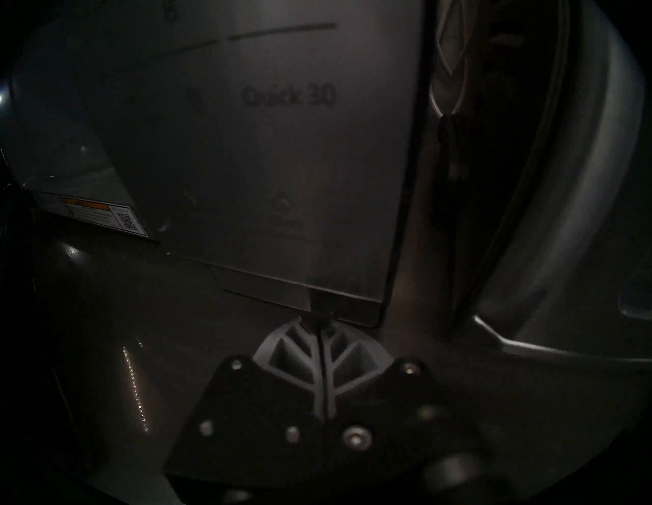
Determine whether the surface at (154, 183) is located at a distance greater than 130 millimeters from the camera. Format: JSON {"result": false}
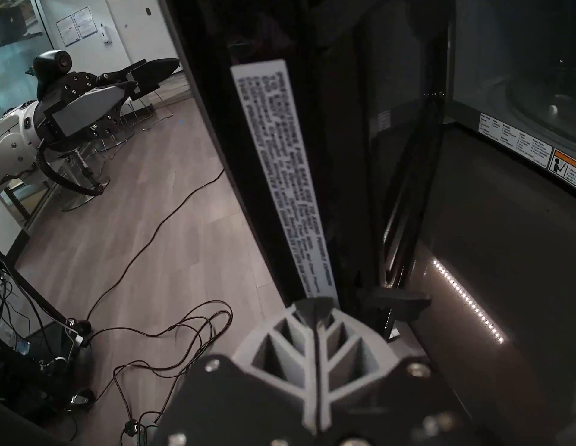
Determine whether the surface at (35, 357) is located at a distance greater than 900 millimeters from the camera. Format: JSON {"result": true}
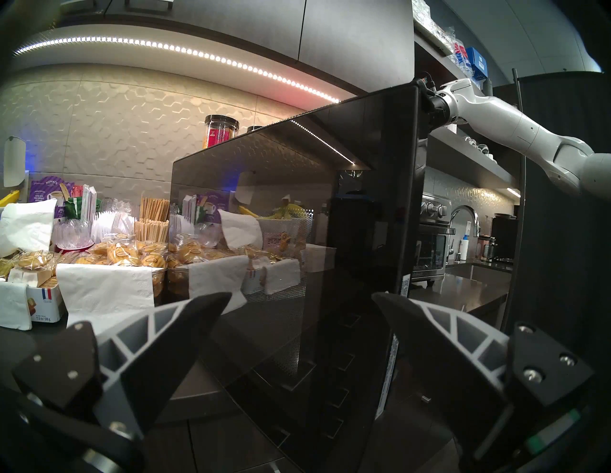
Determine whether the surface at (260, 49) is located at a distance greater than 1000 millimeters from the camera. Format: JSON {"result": false}
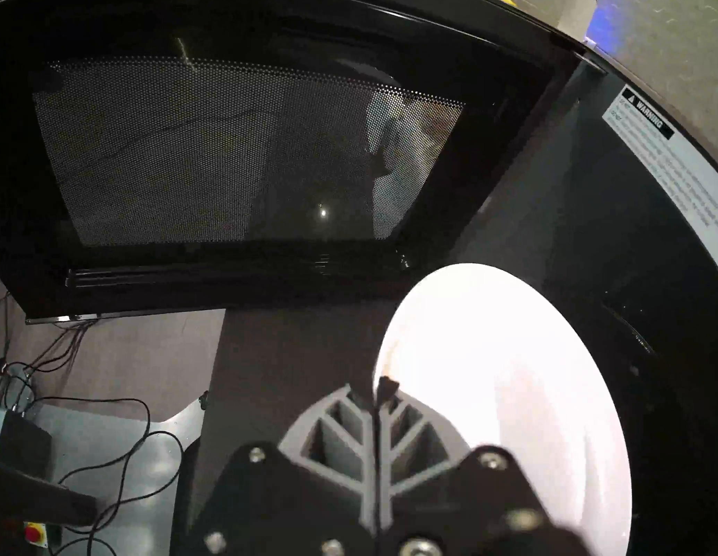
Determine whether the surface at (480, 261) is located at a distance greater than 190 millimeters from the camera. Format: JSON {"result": true}
